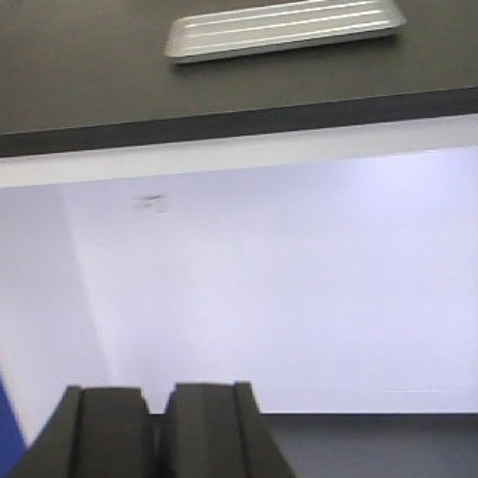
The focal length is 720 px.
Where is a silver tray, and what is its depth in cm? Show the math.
Pixel: (359, 16)
Opposite edges: (168, 42), (397, 11)
Span in the image = sqrt((397 - 168)**2 + (42 - 11)**2) = 231 px
Physical span ~ 24.0 cm
Depth = focal length * physical span / span in the image = 720 * 24.0 / 231 = 74.8 cm
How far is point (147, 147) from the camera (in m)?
0.645
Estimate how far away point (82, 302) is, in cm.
120.2
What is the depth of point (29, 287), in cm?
97.1
